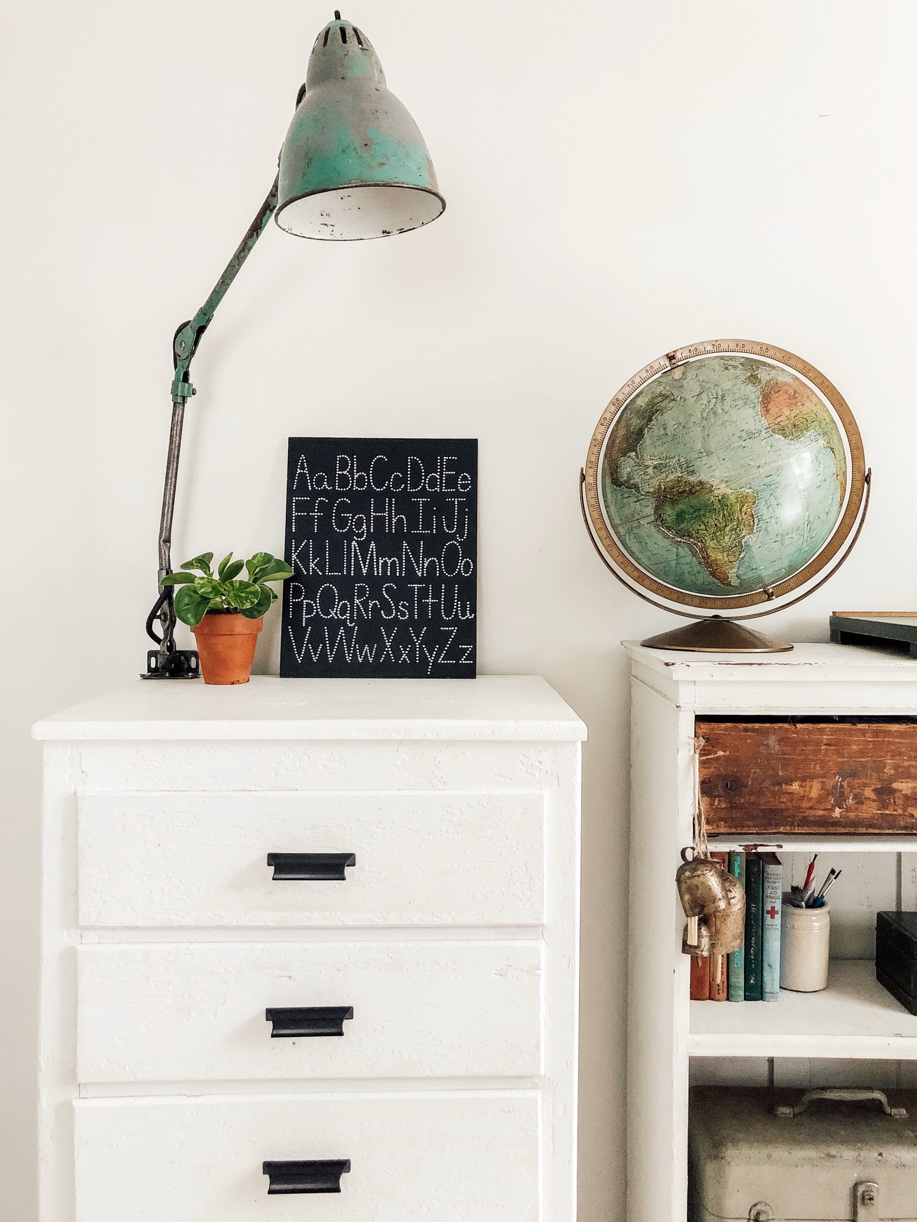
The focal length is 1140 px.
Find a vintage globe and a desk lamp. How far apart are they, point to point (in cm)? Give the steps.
Vintage globe: pixel (724, 475), depth ≈ 137.0 cm
Desk lamp: pixel (325, 202), depth ≈ 142.7 cm
Gap in the image plane ≈ 59.6 cm
Depth gap = 142.7 − 137.0 = 5.7 cm
Straight-line distance = √(gap in the image plane² + depth gap²) = √(59.6² + 5.7²) = 59.9 cm
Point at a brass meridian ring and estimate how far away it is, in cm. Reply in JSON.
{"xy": [753, 594], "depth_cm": 153.0}
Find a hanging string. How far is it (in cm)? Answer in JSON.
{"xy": [698, 803], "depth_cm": 133.7}
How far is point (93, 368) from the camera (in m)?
1.644
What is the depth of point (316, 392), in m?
1.645
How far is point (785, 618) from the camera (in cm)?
164.7
